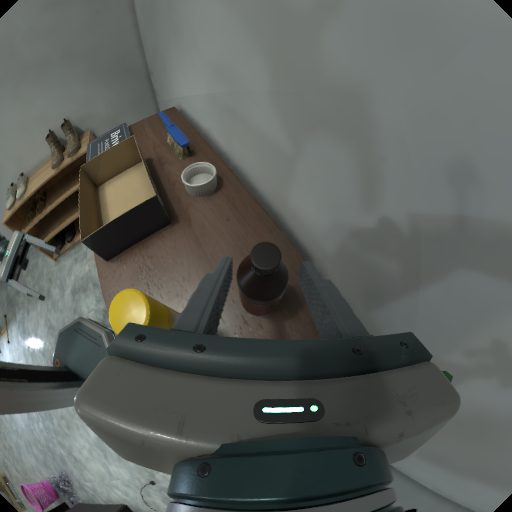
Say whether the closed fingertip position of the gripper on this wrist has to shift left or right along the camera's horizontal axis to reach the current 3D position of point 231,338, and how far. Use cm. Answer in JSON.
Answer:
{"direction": "left", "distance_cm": 2.0}

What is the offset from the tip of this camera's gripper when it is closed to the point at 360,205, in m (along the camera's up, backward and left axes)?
(0.080, -0.039, -0.126)

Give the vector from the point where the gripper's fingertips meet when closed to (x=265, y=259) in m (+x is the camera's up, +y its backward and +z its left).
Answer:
(0.010, -0.014, 0.000)

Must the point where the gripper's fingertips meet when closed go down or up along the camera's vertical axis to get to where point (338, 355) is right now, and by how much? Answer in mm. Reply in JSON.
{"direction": "down", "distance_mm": 22}

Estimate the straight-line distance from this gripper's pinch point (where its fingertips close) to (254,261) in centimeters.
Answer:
1.9

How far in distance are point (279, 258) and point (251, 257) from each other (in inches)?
1.17

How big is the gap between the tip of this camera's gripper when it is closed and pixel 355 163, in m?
0.17

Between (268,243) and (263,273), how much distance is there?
33 mm

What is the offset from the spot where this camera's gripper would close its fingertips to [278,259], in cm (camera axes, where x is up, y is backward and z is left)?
(1.0, -1.4, -1.3)

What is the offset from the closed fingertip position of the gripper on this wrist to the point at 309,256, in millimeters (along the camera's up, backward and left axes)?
(13, -243, -107)

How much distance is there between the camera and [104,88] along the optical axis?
0.83 metres

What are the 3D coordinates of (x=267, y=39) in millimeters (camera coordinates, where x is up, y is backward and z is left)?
(308, -186, -16)

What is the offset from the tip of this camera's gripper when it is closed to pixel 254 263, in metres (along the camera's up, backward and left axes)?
(0.006, -0.012, 0.012)

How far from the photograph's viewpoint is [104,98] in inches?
35.14

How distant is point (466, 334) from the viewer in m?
0.15

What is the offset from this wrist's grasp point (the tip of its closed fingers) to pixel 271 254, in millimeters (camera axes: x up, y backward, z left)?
(16, -16, -6)

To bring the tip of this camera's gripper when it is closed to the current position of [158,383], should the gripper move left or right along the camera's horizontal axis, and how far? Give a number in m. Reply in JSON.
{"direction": "left", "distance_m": 0.039}

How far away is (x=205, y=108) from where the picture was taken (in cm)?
51.4

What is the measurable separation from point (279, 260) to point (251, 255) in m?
0.03

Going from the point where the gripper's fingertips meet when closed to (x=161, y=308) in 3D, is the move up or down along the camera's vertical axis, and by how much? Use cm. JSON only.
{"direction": "down", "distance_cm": 4.7}
